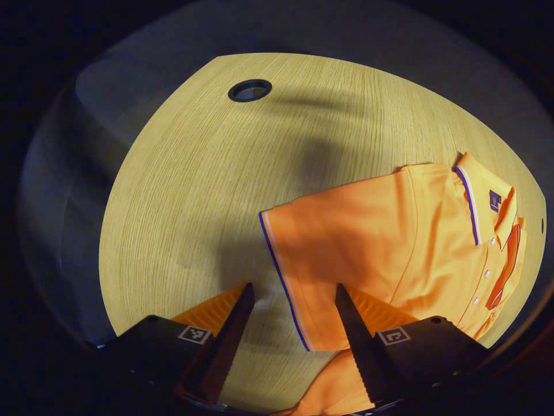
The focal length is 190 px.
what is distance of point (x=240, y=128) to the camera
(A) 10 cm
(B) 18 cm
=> (B)
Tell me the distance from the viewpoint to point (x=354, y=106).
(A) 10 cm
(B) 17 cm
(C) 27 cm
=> (B)
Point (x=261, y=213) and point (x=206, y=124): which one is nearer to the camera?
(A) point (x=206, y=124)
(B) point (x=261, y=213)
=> (B)
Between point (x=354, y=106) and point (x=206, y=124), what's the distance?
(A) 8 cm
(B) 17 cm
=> (B)
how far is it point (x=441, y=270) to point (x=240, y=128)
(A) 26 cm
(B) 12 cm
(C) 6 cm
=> (A)
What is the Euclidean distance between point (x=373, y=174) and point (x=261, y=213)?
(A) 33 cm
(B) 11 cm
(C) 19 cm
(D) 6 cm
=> (B)
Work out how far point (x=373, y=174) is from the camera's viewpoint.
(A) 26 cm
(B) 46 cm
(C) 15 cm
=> (C)
